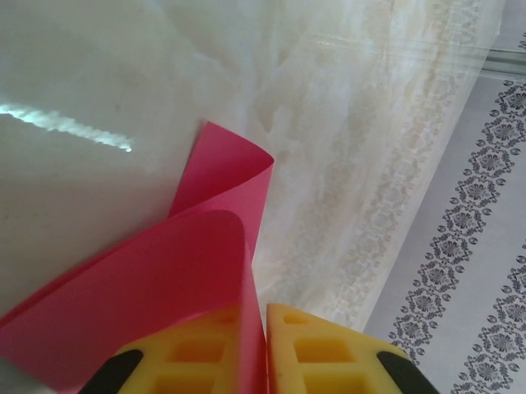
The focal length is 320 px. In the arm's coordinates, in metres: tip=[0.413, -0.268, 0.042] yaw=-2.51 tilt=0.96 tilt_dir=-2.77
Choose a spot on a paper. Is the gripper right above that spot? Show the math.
Paper: pixel (185, 268)
Where the gripper would land: (198, 277)
Gap right in the picture: about -0.008 m
Gap up in the picture: about 0.016 m
Picture right, in the arm's axes = (cos(yaw), sin(yaw)) = (cos(-2.51), sin(-2.51)) = (-0.807, -0.590)
Picture up, in the arm's axes = (-sin(yaw), cos(yaw)) = (0.590, -0.807)
Move = gap right * picture right + gap up * picture up = -0.008 * (-0.807, -0.590) + 0.016 * (0.590, -0.807) = (0.016, -0.008) m
Goal = tip + move = (0.413, -0.268) + (0.016, -0.008) = (0.429, -0.276) m
Distance to move = sqrt(0.016^2 + (-0.008)^2) = 0.018 m
Lined up (within 0.02 m)? 0.018 < 0.02, so yes
